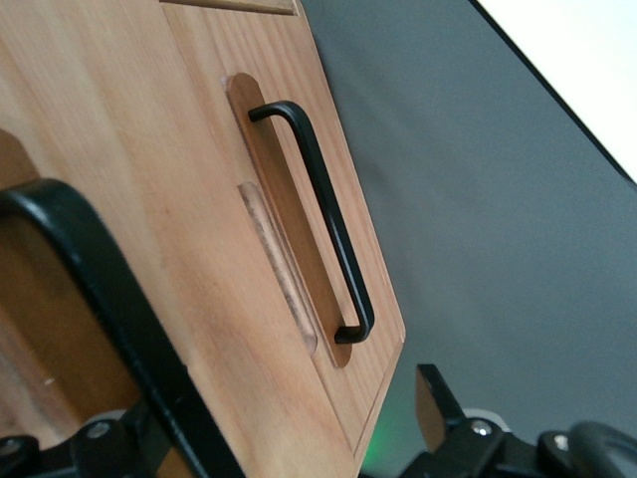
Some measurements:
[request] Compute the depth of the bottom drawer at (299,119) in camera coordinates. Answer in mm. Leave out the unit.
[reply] 215
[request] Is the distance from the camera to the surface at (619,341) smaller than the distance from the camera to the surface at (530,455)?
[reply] nope
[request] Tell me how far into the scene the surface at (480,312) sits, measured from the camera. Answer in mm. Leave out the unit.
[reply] 364
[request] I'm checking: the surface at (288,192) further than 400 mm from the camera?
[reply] nope
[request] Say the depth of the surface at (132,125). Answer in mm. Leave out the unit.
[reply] 155
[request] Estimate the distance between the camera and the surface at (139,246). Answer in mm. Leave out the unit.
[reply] 150
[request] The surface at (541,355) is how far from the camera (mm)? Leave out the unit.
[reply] 357
